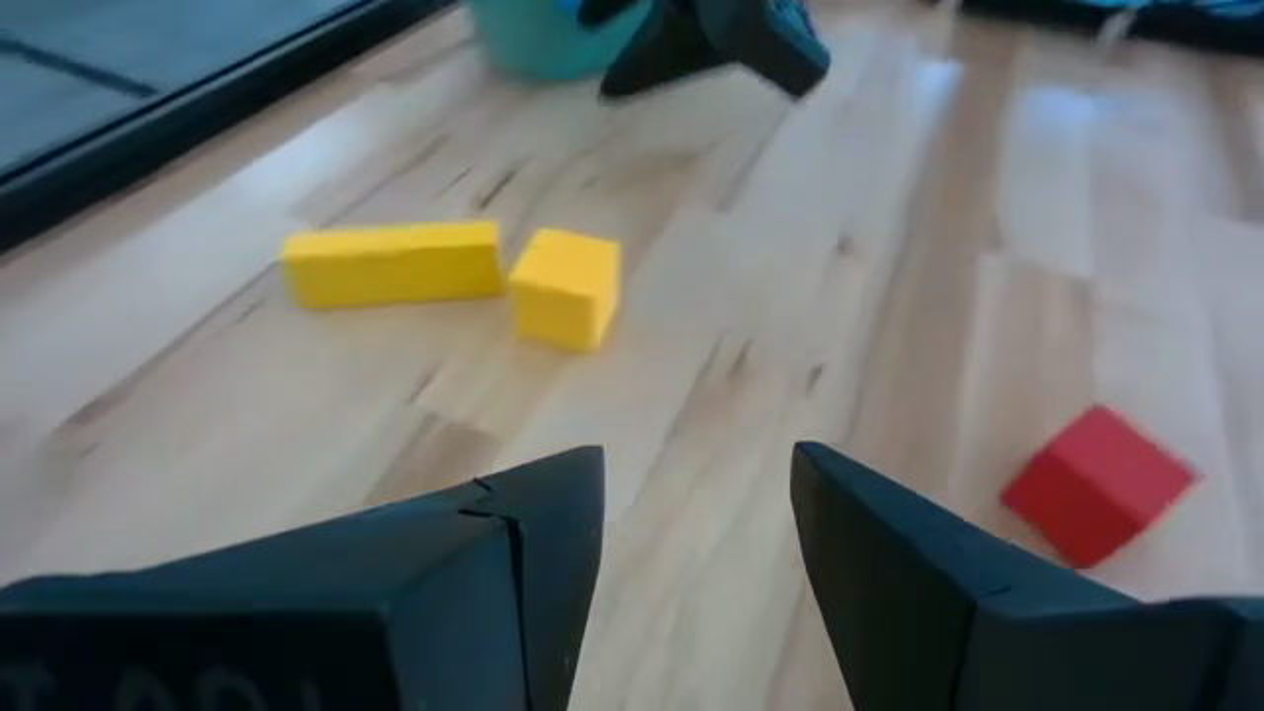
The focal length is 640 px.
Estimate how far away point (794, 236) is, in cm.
28.0
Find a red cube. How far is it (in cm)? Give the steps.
Pixel: (1093, 480)
Endpoints: (1046, 543), (1144, 435)
Size in pixels = √((1144 − 1046)² + (543 − 435)²) = 146 px
Physical size ≈ 4.1 cm
Distance = focal length × physical size ÷ size in pixels = 640 × 4.1 ÷ 146 = 18.0 cm
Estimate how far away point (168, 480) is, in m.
0.191
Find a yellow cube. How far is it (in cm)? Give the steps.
Pixel: (567, 287)
Endpoints: (551, 343), (575, 233)
Size in pixels = √((575 − 551)² + (343 − 233)²) = 113 px
Physical size ≈ 4.0 cm
Distance = focal length × physical size ÷ size in pixels = 640 × 4.0 ÷ 113 = 22.7 cm
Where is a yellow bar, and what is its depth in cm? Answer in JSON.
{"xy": [392, 261], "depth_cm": 23.0}
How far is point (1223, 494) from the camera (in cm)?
20.2
